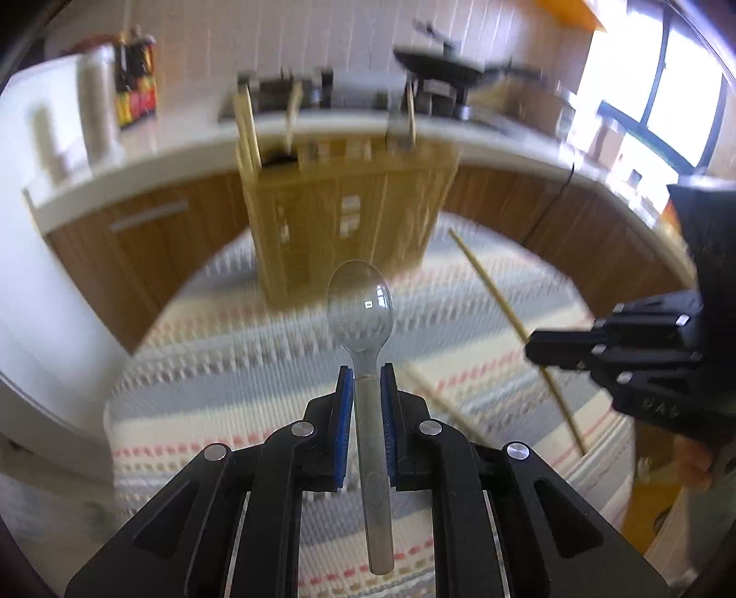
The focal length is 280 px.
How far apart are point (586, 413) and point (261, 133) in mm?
534

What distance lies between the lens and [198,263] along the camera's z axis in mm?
425

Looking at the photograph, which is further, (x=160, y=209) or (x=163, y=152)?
(x=160, y=209)

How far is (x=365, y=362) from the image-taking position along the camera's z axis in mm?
142

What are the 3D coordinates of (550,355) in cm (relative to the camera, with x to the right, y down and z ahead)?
(12.4, 3.4, 16.2)

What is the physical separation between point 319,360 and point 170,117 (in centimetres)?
64.9

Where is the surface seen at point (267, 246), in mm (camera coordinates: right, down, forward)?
(-78, -46, 209)

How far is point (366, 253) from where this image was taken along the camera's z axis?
0.858 ft

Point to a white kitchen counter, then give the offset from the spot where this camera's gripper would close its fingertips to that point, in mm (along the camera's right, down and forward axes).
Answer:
(184,152), offset (-242, -237, 144)

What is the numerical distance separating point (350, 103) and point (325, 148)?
1.337 ft

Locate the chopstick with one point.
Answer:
(492,285)

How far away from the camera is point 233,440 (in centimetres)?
19.0

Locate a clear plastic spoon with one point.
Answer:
[361, 301]

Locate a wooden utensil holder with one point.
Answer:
(345, 216)

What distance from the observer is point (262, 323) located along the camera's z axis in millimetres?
261

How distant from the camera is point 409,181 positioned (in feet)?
0.699

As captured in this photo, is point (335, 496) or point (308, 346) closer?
point (335, 496)

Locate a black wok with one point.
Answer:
(442, 65)

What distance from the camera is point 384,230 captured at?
248mm

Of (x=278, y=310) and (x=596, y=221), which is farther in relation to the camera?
(x=596, y=221)

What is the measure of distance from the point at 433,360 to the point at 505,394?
0.272 ft

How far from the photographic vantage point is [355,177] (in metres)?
0.185
